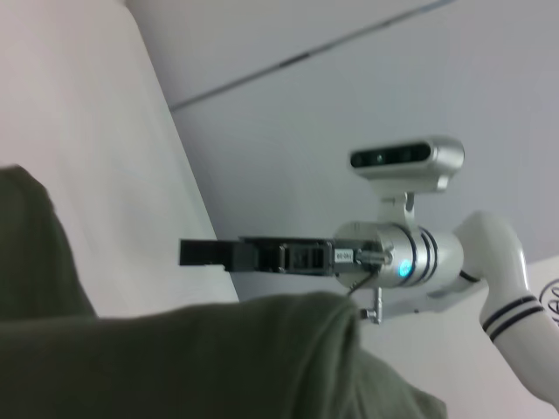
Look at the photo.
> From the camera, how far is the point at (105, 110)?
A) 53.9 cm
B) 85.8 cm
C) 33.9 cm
A) 53.9 cm
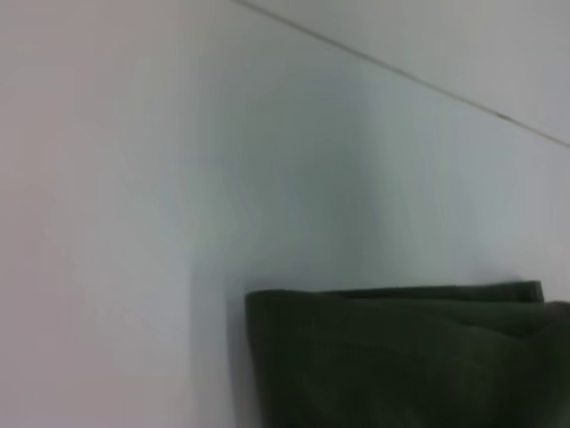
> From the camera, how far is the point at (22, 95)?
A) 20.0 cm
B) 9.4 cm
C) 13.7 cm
A) 20.0 cm
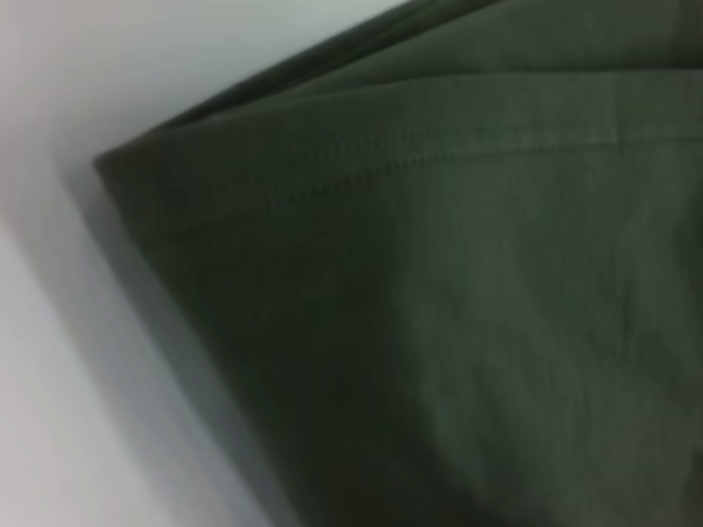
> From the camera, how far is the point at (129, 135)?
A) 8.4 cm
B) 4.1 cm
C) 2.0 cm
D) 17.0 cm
D) 17.0 cm
